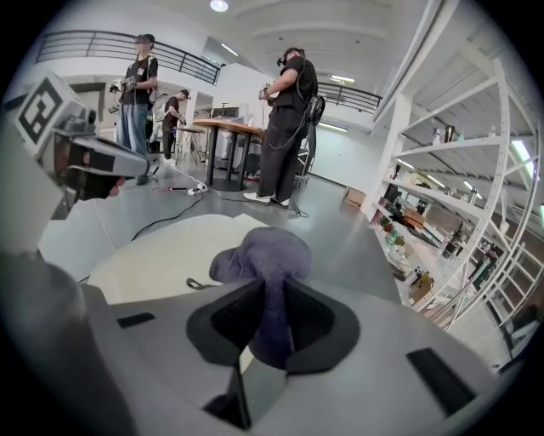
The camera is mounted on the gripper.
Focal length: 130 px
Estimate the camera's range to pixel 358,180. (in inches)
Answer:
182.9 in
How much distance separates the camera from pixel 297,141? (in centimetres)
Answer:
112.9 cm
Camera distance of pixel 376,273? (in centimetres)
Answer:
75.8 cm
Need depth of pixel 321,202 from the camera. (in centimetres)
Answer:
201.8 cm
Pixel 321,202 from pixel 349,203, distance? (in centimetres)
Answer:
83.4 cm
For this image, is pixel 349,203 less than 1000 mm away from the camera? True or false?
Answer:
false
